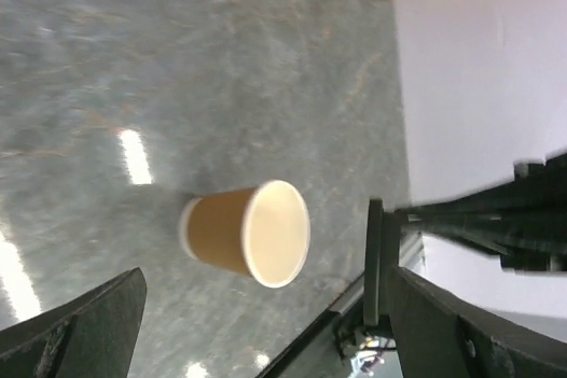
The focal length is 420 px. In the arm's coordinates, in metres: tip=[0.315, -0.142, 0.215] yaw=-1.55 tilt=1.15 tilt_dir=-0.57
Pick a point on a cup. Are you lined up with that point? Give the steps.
Cup: pixel (221, 229)
Going straight down, the gripper lands at: (26, 249)
Offset right in the picture ≈ 0.125 m
Offset up in the picture ≈ 0.010 m
Picture right, in the arm's axes = (cos(yaw), sin(yaw)) = (cos(-1.55), sin(-1.55)) = (0.021, -1.000)
Picture up, in the arm's axes = (-sin(yaw), cos(yaw)) = (1.000, 0.021)
Move = offset right × picture right + offset up × picture up = 0.125 × (0.021, -1.000) + 0.010 × (1.000, 0.021) = (0.013, -0.125) m
New position = tip + move = (0.315, -0.142) + (0.013, -0.125) = (0.328, -0.267) m
Distance to move = √(0.013² + (-0.125)²) = 0.126 m
Lined up (within 0.02 m)? 0.126 ≥ 0.02, so no
